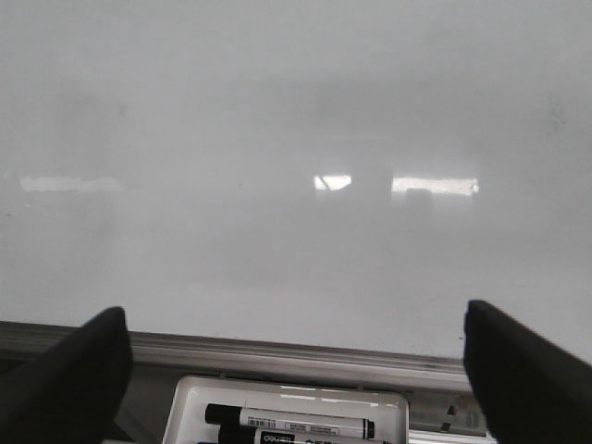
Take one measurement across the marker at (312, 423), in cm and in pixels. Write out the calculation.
Real span ≈ 14.4 cm
Edges: (205, 413), (373, 430)
Apparent span = √((373 − 205)² + (430 − 413)²) = 169 px
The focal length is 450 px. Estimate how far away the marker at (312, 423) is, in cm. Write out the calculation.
Distance from the camera = focal length × real span ÷ apparent span = 450 × 14.4 ÷ 169 = 38.3 cm
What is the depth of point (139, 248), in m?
0.265
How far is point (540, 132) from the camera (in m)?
0.221
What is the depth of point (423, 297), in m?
0.242
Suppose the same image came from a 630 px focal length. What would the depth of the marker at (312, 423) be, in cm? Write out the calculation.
Distance from the camera = focal length × real span ÷ apparent span = 630 × 14.4 ÷ 169 = 53.7 cm
